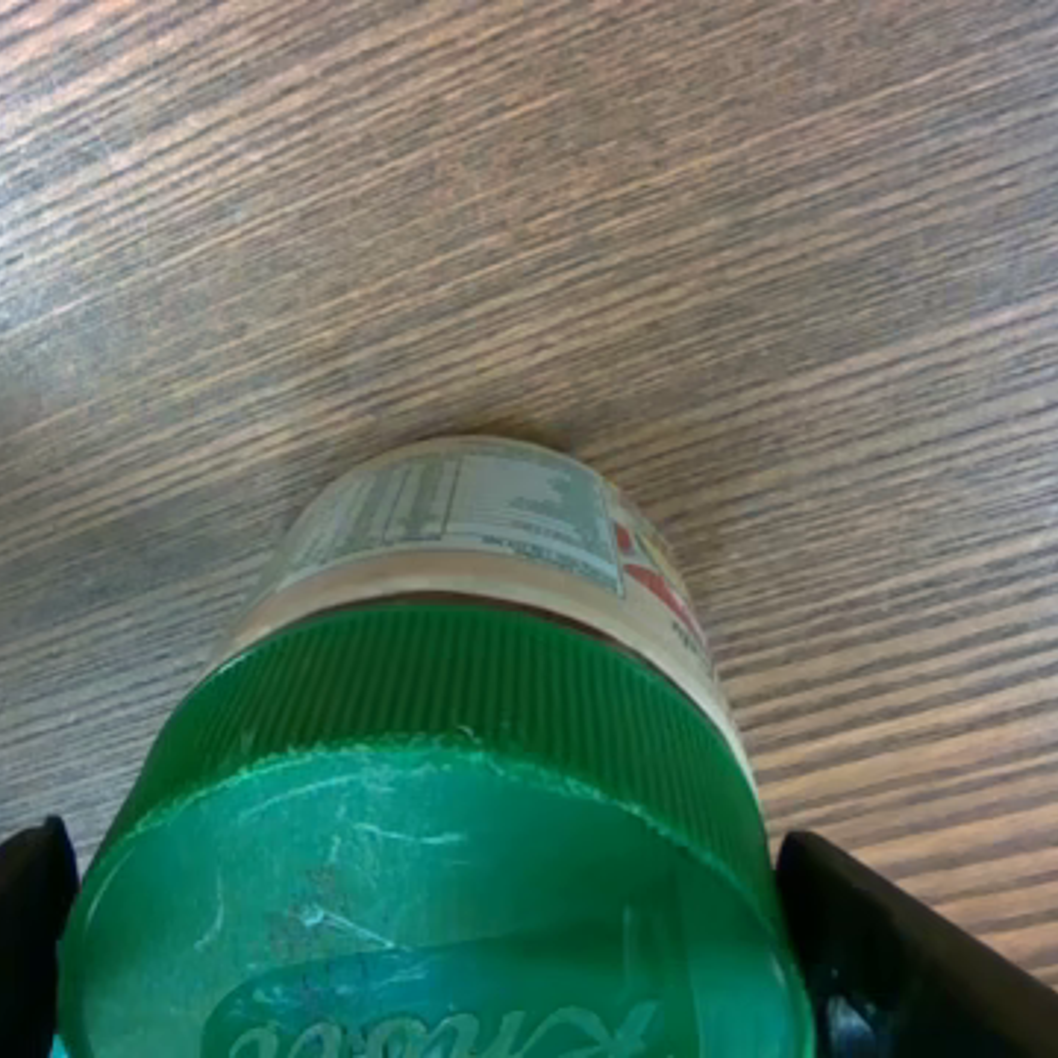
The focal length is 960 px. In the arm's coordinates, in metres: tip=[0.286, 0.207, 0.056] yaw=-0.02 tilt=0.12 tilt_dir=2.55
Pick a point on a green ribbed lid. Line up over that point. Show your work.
Green ribbed lid: pixel (530, 736)
Going straight down, the gripper lands at: (417, 877)
Offset right in the picture ≈ 0.009 m
Offset up in the picture ≈ 0.025 m
Picture right, in the arm's axes = (cos(yaw), sin(yaw)) = (cos(-0.02), sin(-0.02)) = (1.000, -0.020)
Picture up, in the arm's axes = (-sin(yaw), cos(yaw)) = (0.020, 1.000)
Move = offset right · picture right + offset up · picture up = 0.009 · (1.000, -0.020) + 0.025 · (0.020, 1.000) = (0.009, 0.025) m
Target = tip + move = (0.286, 0.207) + (0.009, 0.025) = (0.295, 0.232) m
Distance to move = √(0.009² + 0.025²) = 0.027 m
Already lined up (within 0.02 m)? 0.027 ≥ 0.02, so no
